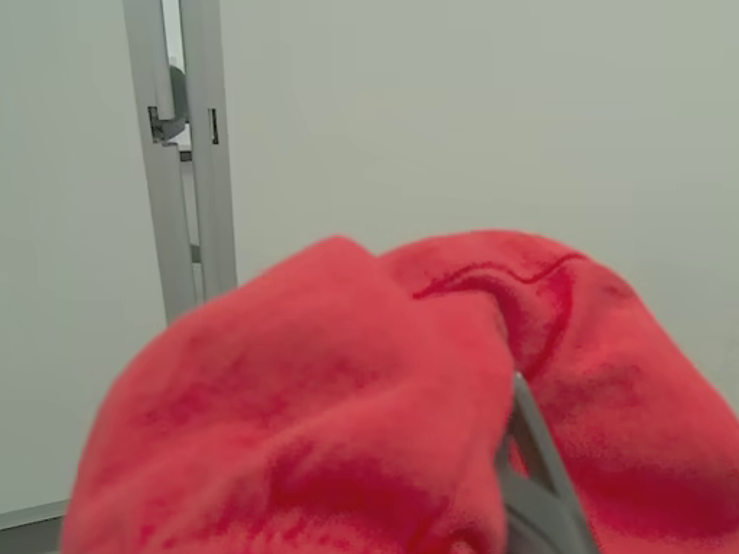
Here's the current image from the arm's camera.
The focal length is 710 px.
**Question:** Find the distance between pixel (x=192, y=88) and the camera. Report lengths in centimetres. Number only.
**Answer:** 73.3

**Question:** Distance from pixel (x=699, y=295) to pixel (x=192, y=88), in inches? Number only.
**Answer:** 31.4

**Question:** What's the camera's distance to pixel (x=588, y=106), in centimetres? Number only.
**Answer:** 88.3

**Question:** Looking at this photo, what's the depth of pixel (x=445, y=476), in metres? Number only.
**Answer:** 0.070

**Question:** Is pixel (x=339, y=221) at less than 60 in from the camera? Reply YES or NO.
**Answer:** YES.

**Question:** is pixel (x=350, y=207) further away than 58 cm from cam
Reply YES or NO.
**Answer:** YES.

